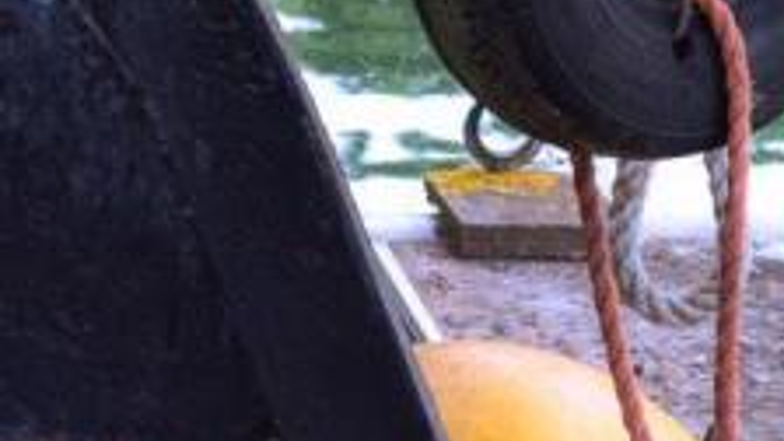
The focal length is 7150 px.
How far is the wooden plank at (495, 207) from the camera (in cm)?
897.7
